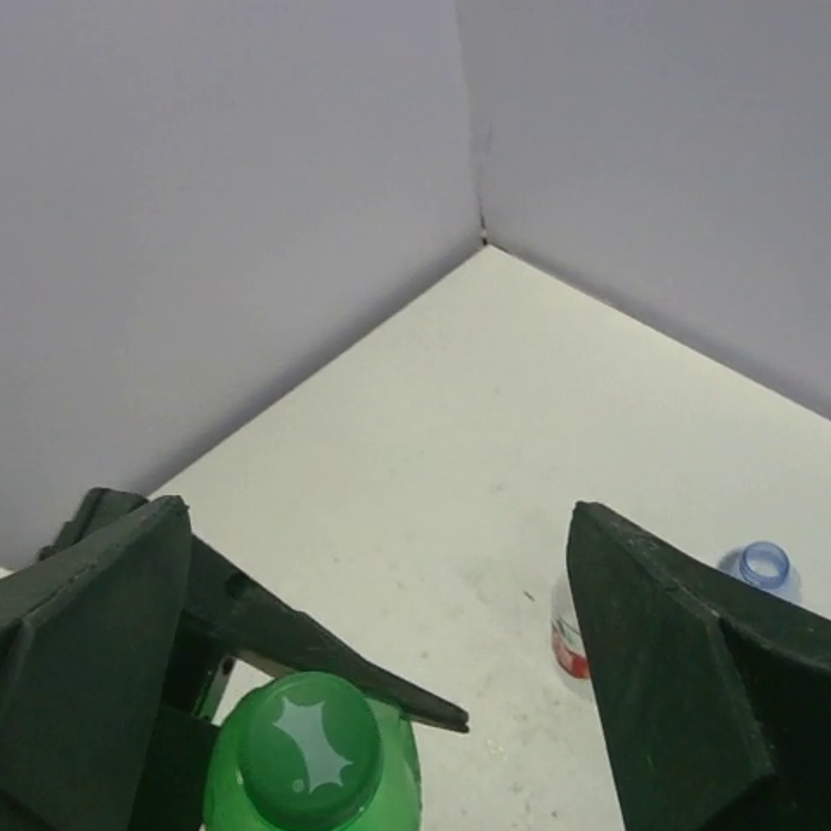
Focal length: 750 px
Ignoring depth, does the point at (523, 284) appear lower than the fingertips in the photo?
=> No.
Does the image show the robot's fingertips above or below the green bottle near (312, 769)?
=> The robot's fingertips appear above the green bottle near (312, 769) in the image.
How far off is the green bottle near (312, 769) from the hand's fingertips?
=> About 56 millimeters straight-line.
